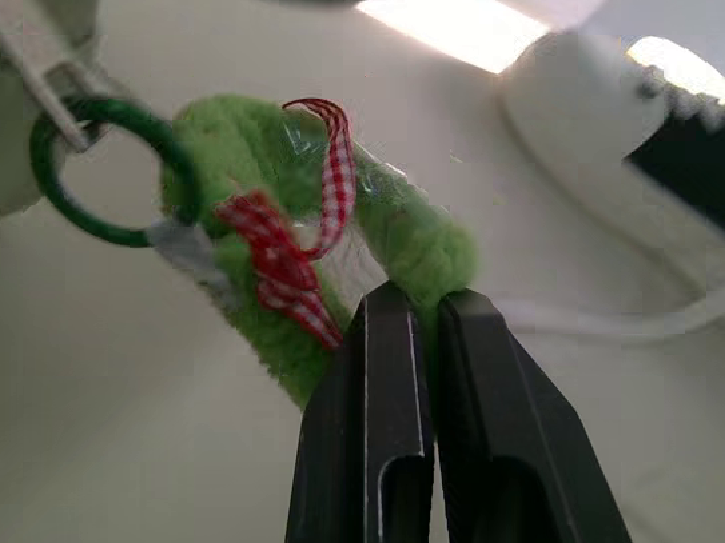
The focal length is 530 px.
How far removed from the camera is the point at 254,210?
8.9cm

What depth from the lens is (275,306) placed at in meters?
0.090

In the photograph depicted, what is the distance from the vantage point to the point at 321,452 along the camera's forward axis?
2.42 inches

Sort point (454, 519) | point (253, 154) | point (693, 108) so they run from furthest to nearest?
point (693, 108) > point (253, 154) > point (454, 519)

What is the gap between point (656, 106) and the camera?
285 mm

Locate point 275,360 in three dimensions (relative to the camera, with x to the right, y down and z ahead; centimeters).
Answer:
(-1.5, 1.5, 9.1)

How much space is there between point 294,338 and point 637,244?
0.284 m

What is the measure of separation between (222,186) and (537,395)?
0.198ft

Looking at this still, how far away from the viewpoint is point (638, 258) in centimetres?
30.5

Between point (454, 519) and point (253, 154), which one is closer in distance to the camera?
point (454, 519)

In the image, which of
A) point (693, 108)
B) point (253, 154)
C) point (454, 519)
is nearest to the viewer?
point (454, 519)

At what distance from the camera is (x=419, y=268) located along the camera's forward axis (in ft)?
0.292

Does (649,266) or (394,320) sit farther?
(649,266)

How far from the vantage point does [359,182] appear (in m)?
0.105

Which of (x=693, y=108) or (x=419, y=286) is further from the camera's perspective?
(x=693, y=108)

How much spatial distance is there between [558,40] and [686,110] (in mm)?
80

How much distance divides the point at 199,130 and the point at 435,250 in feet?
0.153

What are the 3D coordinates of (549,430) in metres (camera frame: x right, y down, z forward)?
(0.022, 0.019, 0.063)

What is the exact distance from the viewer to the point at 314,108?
0.368 feet

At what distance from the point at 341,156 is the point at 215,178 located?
2.7 cm

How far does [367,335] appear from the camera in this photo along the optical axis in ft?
0.248

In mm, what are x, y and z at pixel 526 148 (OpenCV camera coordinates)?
(103, -77, 330)

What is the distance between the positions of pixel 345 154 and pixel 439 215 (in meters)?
0.026
